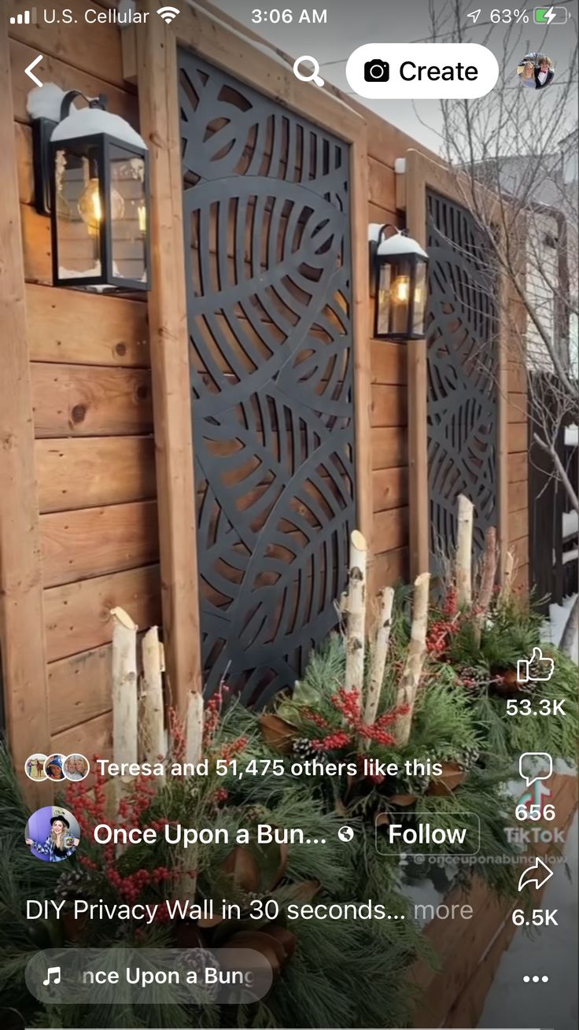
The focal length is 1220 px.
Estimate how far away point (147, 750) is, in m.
2.276
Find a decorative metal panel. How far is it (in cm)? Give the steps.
Position in the image: (267, 375)
Opposite edges: (246, 86), (277, 689)
Apparent size = √((277 − 246)² + (689 − 86)²) = 604 px
Actual size ≈ 133.7 cm
Depth = focal length × actual size ÷ apparent size = 1220 × 133.7 ÷ 604 = 270.1 cm
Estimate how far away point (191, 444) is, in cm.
256.2
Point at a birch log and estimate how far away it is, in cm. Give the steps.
Position in the image: (192, 756)
Opposite edges: (188, 898), (196, 690)
Apparent size = √((196 − 188)² + (898 − 690)²) = 208 px
Actual size ≈ 38.5 cm
Depth = focal length × actual size ÷ apparent size = 1220 × 38.5 ÷ 208 = 225.8 cm
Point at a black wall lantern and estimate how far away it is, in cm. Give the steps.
Position in the image: (93, 197)
Opposite edges: (74, 90), (112, 289)
Apparent size = √((112 − 74)² + (289 − 90)²) = 203 px
Actual size ≈ 37.7 cm
Depth = focal length × actual size ÷ apparent size = 1220 × 37.7 ÷ 203 = 226.6 cm
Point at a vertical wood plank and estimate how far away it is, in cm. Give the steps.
Position in the image: (168, 356)
Opposite edges: (147, 0), (183, 716)
Apparent size = √((183 − 147)² + (716 − 0)²) = 717 px
Actual size ≈ 146.6 cm
Depth = focal length × actual size ÷ apparent size = 1220 × 146.6 ÷ 717 = 249.4 cm
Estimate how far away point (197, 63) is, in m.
2.467
